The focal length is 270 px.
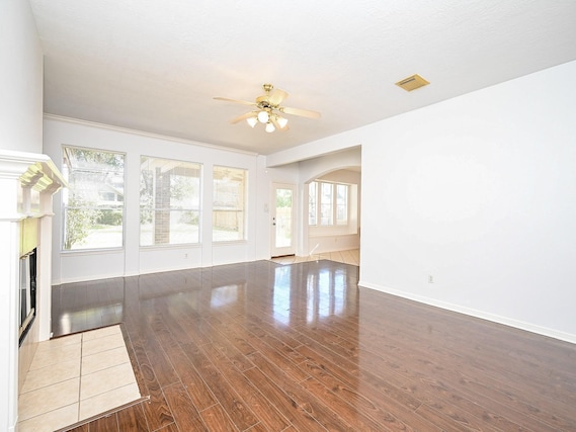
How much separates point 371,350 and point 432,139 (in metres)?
2.93

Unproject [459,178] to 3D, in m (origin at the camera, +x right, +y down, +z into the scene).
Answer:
(2.26, -0.49, 3.41)

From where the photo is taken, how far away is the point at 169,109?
4.13 metres

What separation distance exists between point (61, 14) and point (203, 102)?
1.68 meters

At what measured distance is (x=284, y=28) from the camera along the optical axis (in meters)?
2.27

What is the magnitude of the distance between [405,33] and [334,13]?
2.21ft

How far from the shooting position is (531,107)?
2804 mm

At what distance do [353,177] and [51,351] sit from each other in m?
8.29

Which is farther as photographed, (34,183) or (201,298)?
(201,298)

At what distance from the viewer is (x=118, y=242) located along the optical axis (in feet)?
17.1

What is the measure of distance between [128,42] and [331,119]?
2811 mm

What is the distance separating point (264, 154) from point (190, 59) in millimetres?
4164

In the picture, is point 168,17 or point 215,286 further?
point 215,286

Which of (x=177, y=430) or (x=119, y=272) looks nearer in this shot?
(x=177, y=430)

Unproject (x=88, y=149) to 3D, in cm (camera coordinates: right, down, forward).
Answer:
(-350, -118, 490)

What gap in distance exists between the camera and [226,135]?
211 inches

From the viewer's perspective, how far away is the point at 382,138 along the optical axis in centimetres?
431

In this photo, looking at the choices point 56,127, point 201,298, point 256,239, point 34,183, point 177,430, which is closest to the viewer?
point 177,430

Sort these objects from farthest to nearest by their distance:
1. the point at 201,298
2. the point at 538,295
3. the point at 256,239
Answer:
the point at 256,239
the point at 201,298
the point at 538,295

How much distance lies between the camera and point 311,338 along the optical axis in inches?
105

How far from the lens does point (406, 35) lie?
228cm

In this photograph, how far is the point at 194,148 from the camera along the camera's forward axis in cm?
593

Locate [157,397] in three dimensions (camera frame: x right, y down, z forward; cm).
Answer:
(-88, 122, 186)
